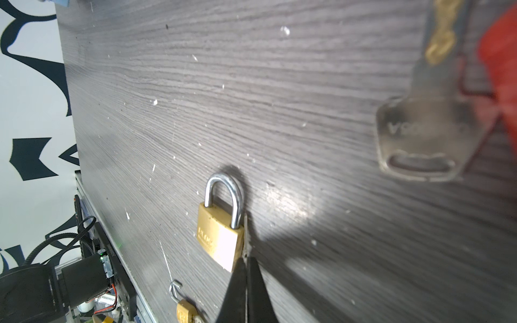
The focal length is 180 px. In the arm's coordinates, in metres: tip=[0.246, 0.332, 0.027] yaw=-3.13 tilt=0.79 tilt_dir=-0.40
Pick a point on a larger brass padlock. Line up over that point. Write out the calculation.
Larger brass padlock: at (219, 228)
Where the gripper would land: (257, 256)
Gap right in the picture ≈ -0.019 m
Gap up in the picture ≈ 0.014 m
Picture right, in the arm's axes = (cos(yaw), sin(yaw)) = (cos(-3.13), sin(-3.13)) = (-1.000, -0.012)
Picture up, in the arm's axes = (-sin(yaw), cos(yaw)) = (0.012, -1.000)
Move = gap right × picture right + gap up × picture up = -0.019 × (-1.000, -0.012) + 0.014 × (0.012, -1.000) = (0.019, -0.014) m
Target = tip + move = (0.246, 0.332) + (0.019, -0.014) = (0.265, 0.318) m
Length of the move = √(0.019² + (-0.014)²) = 0.024 m
Lined up to begin with (within 0.02 m)? 0.024 ≥ 0.02, so no
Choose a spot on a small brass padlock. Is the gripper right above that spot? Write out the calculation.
Small brass padlock: at (185, 310)
Where the gripper would land: (257, 256)
Gap right in the picture ≈ -0.072 m
Gap up in the picture ≈ -0.078 m
Picture right, in the arm's axes = (cos(yaw), sin(yaw)) = (cos(-3.13), sin(-3.13)) = (-1.000, -0.012)
Picture up, in the arm's axes = (-sin(yaw), cos(yaw)) = (0.012, -1.000)
Move = gap right × picture right + gap up × picture up = -0.072 × (-1.000, -0.012) + (-0.078) × (0.012, -1.000) = (0.071, 0.079) m
Target = tip + move = (0.246, 0.332) + (0.071, 0.079) = (0.317, 0.411) m
Length of the move = √(0.071² + 0.079²) = 0.106 m
Lined up (within 0.02 m)? 0.106 ≥ 0.02, so no
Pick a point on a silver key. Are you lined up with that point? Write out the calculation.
Silver key: at (435, 125)
Where the gripper would land: (257, 256)
Gap right in the picture ≈ 0.061 m
Gap up in the picture ≈ 0.067 m
Picture right, in the arm's axes = (cos(yaw), sin(yaw)) = (cos(-3.13), sin(-3.13)) = (-1.000, -0.012)
Picture up, in the arm's axes = (-sin(yaw), cos(yaw)) = (0.012, -1.000)
Move = gap right × picture right + gap up × picture up = 0.061 × (-1.000, -0.012) + 0.067 × (0.012, -1.000) = (-0.060, -0.068) m
Target = tip + move = (0.246, 0.332) + (-0.060, -0.068) = (0.186, 0.264) m
Length of the move = √((-0.060)² + (-0.068)²) = 0.091 m
Lined up (within 0.02 m)? 0.091 ≥ 0.02, so no
